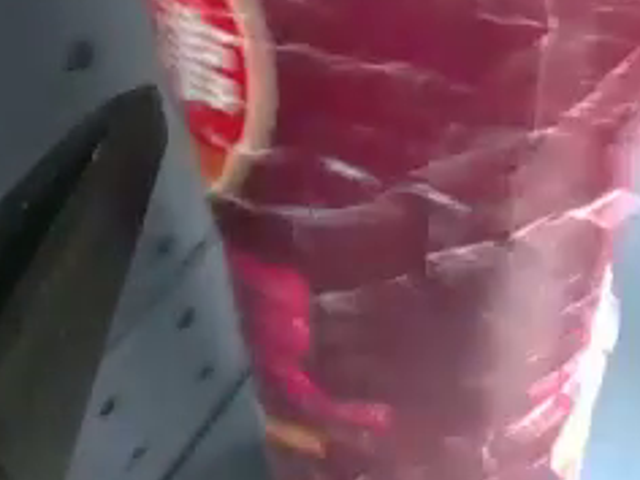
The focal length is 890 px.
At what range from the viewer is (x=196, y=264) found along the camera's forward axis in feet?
0.641

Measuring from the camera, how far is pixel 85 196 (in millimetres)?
106

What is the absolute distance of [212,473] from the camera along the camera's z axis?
0.221 metres

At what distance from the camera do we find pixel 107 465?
0.197 meters

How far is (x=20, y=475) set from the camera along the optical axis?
9.3 cm

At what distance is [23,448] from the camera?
9.2 cm

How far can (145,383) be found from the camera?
0.197 metres

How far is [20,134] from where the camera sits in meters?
0.139

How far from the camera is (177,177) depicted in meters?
0.177
